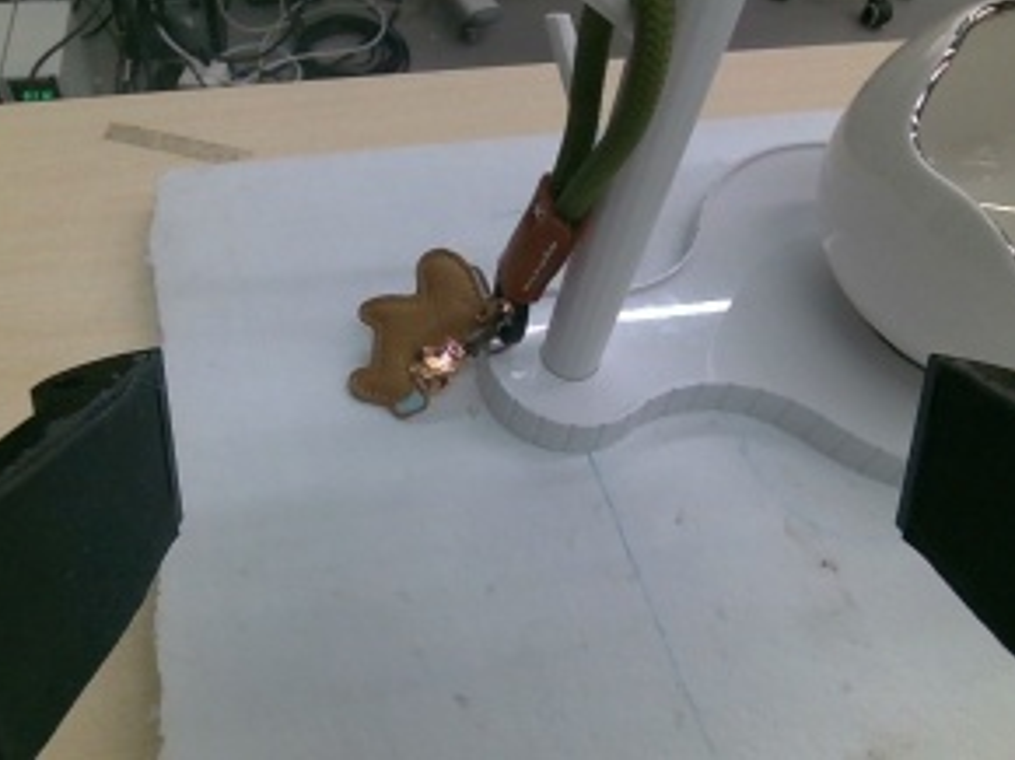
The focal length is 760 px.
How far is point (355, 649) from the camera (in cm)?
20.7
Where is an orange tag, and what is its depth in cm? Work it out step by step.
Location: (540, 243)
Edge pixels: (515, 231), (565, 256)
Span in the image = √((565 - 515)² + (256 - 231)²) = 56 px
True span ≈ 1.5 cm
Depth = focal length · true span / span in the image = 760 · 1.5 / 56 = 20.4 cm
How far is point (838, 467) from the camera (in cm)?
25.6
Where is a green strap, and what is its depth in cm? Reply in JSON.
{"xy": [589, 162], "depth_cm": 18.0}
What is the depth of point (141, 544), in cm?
7.8
